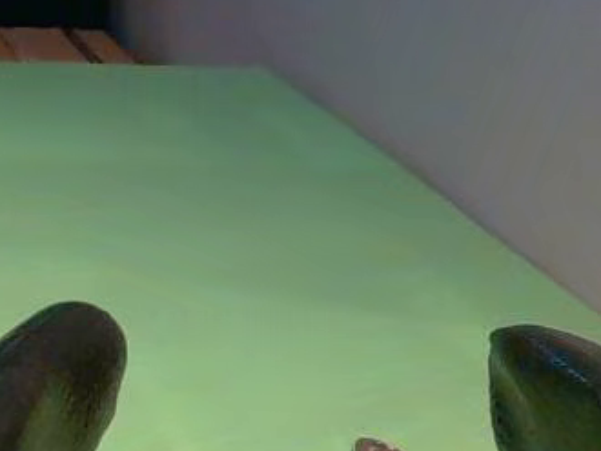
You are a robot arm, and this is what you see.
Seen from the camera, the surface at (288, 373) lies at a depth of 33.7 cm.
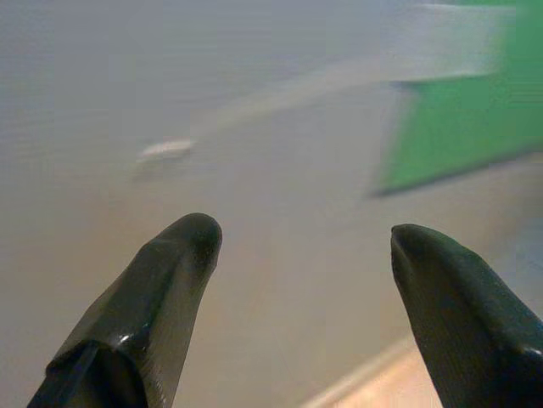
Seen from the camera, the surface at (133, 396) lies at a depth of 6.0 cm.
